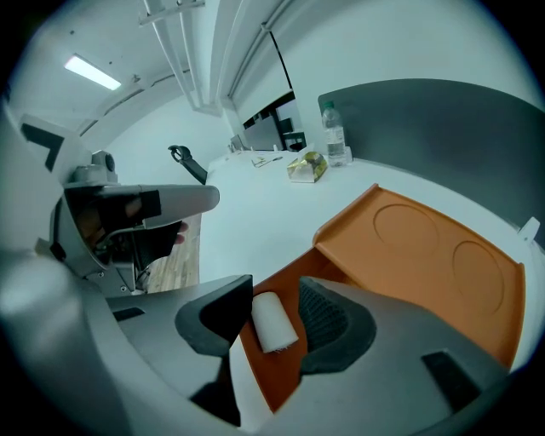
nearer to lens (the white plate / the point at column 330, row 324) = no white plate visible
the point at column 309, row 294–the point at column 257, row 251 distance (millimetres) = 181
small white cylindrical roll visible = true
